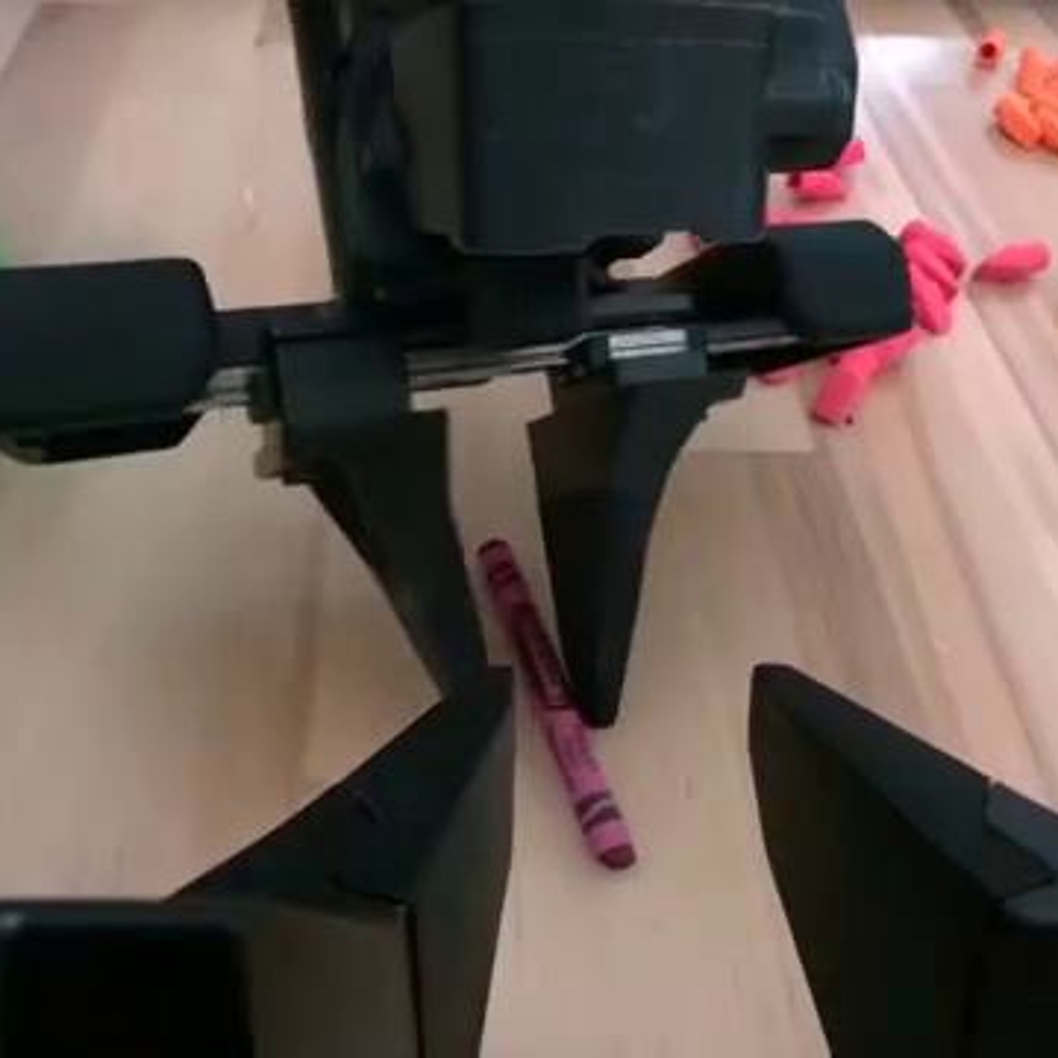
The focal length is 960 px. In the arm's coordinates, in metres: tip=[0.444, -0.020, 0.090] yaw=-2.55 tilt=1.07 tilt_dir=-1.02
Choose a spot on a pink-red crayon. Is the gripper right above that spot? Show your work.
Pink-red crayon: at (568, 736)
Spot straight below the gripper: (574, 958)
Offset right in the picture: about -0.001 m
Offset up in the picture: about 0.045 m
Picture right, in the arm's axes = (cos(yaw), sin(yaw)) = (cos(-2.55), sin(-2.55)) = (-0.830, -0.558)
Picture up, in the arm's axes = (-sin(yaw), cos(yaw)) = (0.558, -0.830)
Move = offset right * picture right + offset up * picture up = -0.001 * (-0.830, -0.558) + 0.045 * (0.558, -0.830) = (0.026, -0.037) m
Goal = tip + move = (0.444, -0.020) + (0.026, -0.037) = (0.470, -0.057) m
Distance to move = sqrt(0.026^2 + (-0.037)^2) = 0.045 m
Lined up (within 0.02 m)? 0.045 >= 0.02, so no
